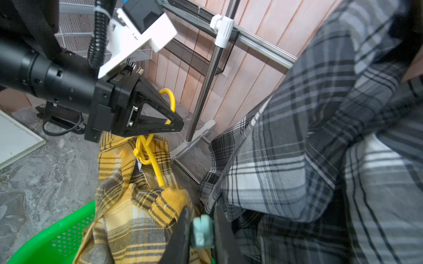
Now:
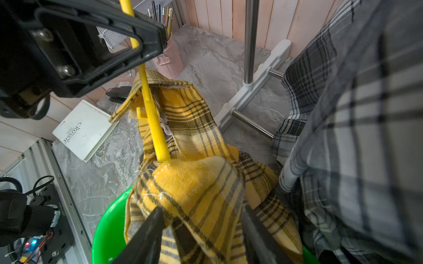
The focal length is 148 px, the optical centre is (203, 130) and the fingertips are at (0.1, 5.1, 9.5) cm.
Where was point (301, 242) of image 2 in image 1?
[212, 257]
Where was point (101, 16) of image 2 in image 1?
[156, 104]
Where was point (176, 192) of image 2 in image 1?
[174, 204]
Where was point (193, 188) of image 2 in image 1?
[181, 204]
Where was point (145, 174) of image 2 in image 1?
[152, 194]
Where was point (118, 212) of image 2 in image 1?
[44, 244]
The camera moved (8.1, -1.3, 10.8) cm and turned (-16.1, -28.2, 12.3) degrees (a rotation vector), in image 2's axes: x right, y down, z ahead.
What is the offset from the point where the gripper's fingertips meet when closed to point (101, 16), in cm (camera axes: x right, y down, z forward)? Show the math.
Same point in image 1: (156, 104)
Lens distortion: small
Corrected for the turn = (156, 104) rotated by (16.1, 28.2, -12.3) degrees = (220, 63)
Disparity in x = 220 - 101 = 119 px
Pixels from centre = 220 - 203 = 17 px
Depth = (focal length × move right - pixels from centre × move ahead) / disparity = (148 × 8.1 - 17 × 10.8) / 119 = (1198.8 - 183.6) / 119 = 1015.2 / 119 = 8.5 cm
Right of the camera ≈ -5.9 cm
Down from the camera ≈ -6.1 cm
From the fingertips = (right, down, depth) - fingertips = (-5.9, -6.1, 8.5) - (0.1, 5.1, 9.5) = (-6.0, -11.2, -1.0) cm
If I closed now, would that point be between the fingertips? no
